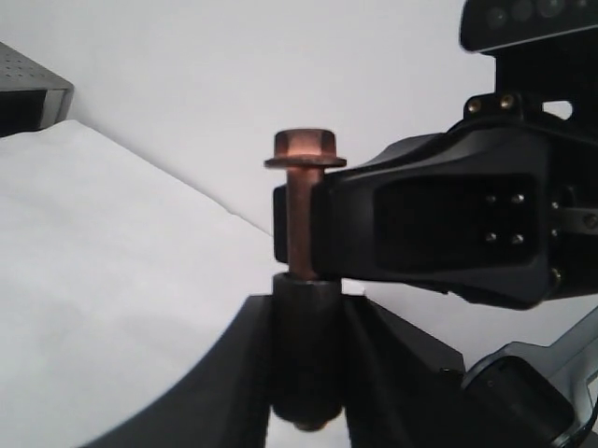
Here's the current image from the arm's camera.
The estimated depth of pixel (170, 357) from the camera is 46.1 cm.
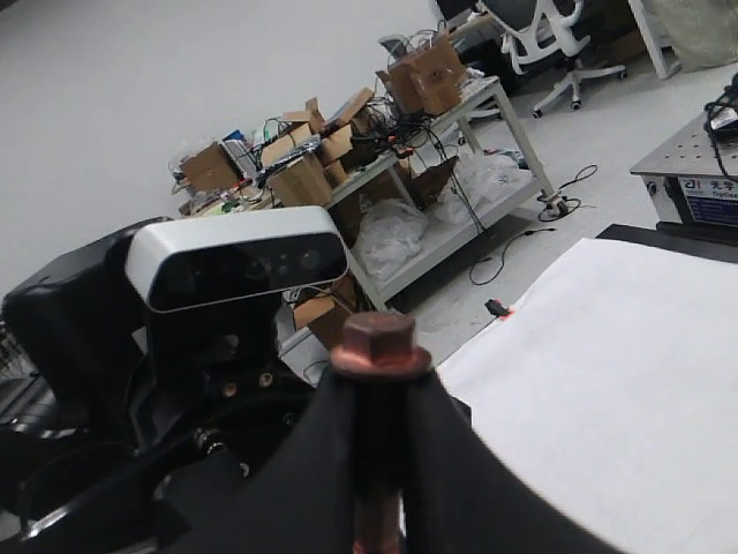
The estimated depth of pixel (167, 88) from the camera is 367.1 cm.
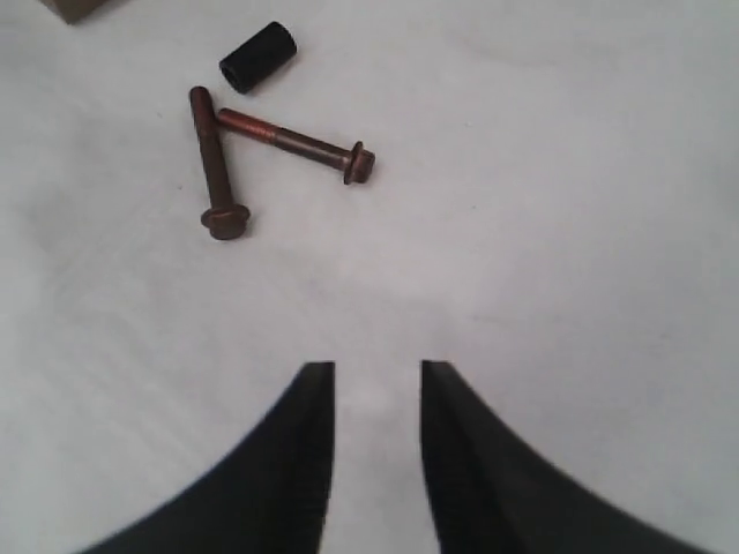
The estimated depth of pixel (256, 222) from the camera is 23.6 cm.
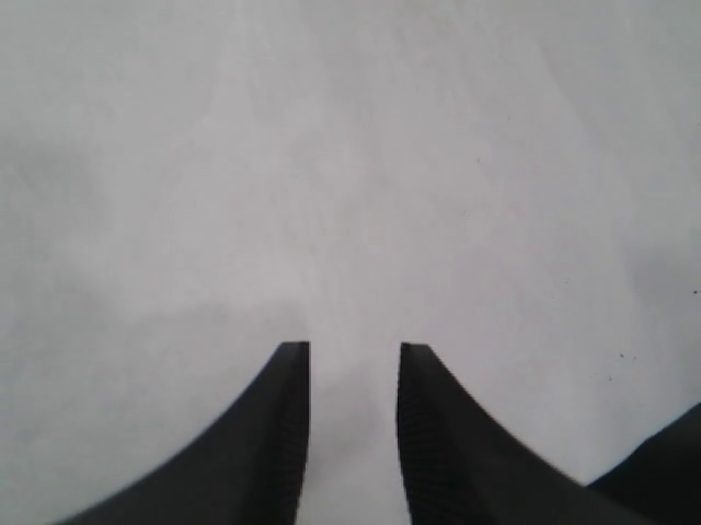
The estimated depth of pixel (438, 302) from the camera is 24.3 cm.
